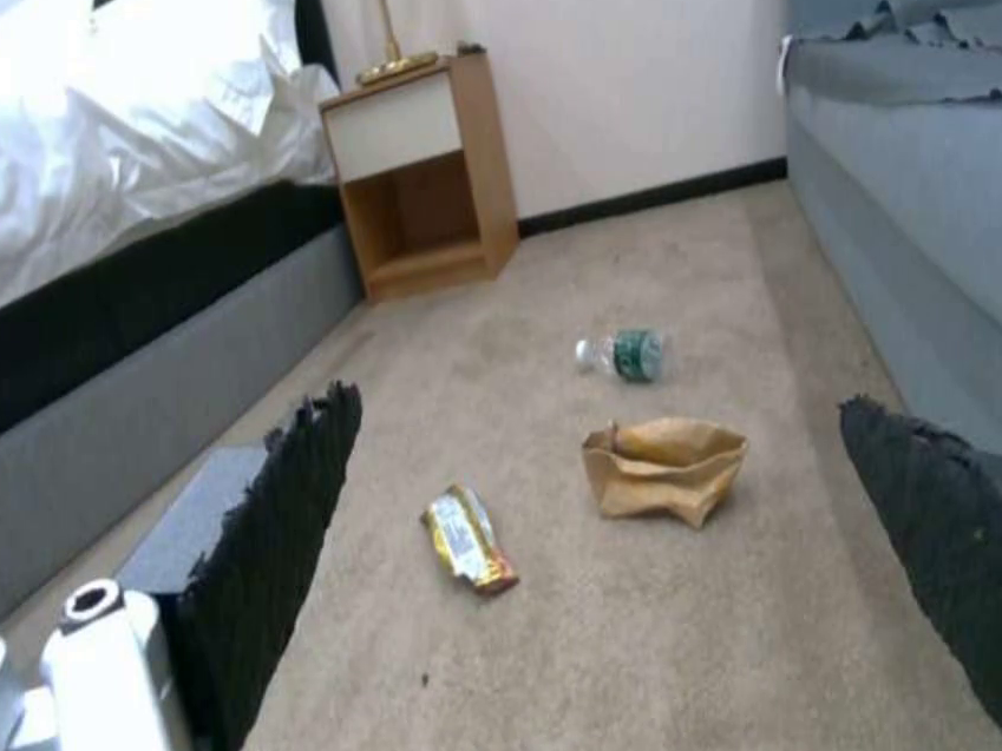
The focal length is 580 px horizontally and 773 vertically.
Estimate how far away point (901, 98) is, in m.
0.579
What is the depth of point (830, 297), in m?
1.006
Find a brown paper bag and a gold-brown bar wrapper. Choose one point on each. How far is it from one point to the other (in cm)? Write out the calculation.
Brown paper bag: at (676, 467), depth ≈ 67.9 cm
Gold-brown bar wrapper: at (456, 520), depth ≈ 71.5 cm
Offset in the image plane ≈ 27.1 cm
Depth offset = 71.5 − 67.9 = 3.6 cm
Distance = √(offset in the image plane² + depth offset²) = √(27.1² + 3.6²) = 27.3 cm
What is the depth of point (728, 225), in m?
1.463
